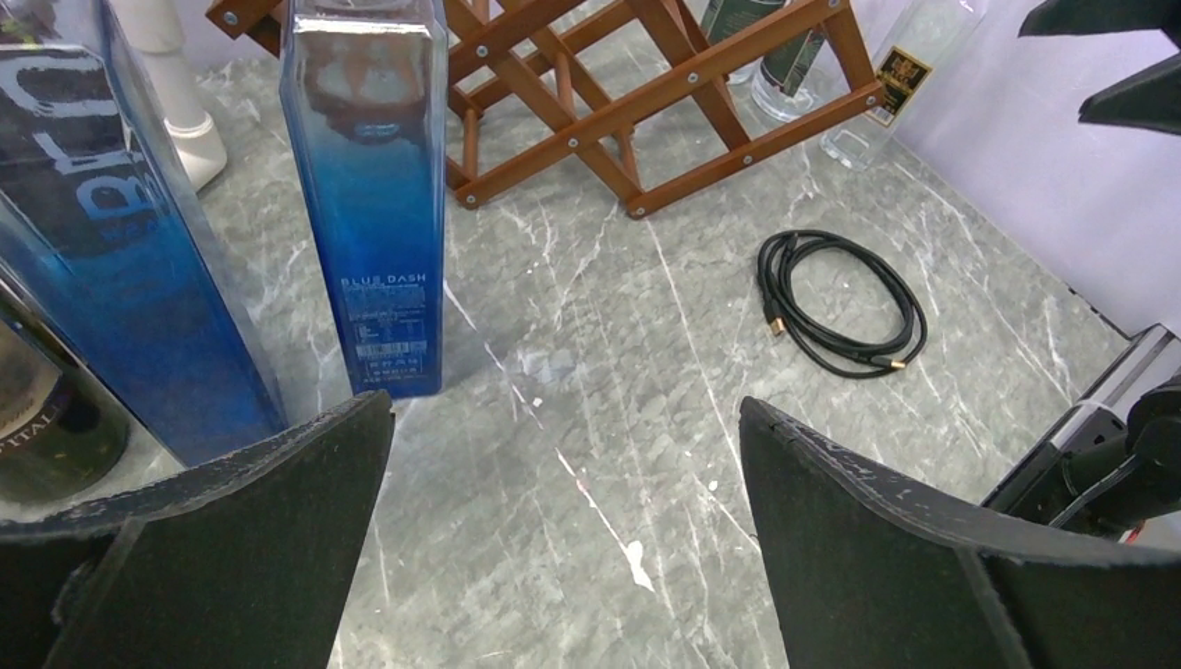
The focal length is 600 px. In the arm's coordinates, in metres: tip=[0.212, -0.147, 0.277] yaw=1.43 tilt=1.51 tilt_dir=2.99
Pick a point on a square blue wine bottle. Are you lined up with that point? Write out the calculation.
Square blue wine bottle: pixel (112, 268)
Going straight down, the gripper lands at: (484, 615)
Error right in the image ≈ -0.160 m
Error up in the image ≈ 0.075 m
Image right, in the arm's axes = (cos(yaw), sin(yaw)) = (cos(1.43), sin(1.43)) = (0.140, 0.990)
Image up, in the arm's axes = (-sin(yaw), cos(yaw)) = (-0.990, 0.140)
Move = error right × image right + error up × image up = -0.160 × (0.140, 0.990) + 0.075 × (-0.990, 0.140) = (-0.097, -0.148) m
Goal = tip + move = (0.212, -0.147) + (-0.097, -0.148) = (0.115, -0.295) m
Length of the move = √((-0.097)² + (-0.148)²) = 0.177 m
Lined up (within 0.02 m)? 0.177 ≥ 0.02, so no
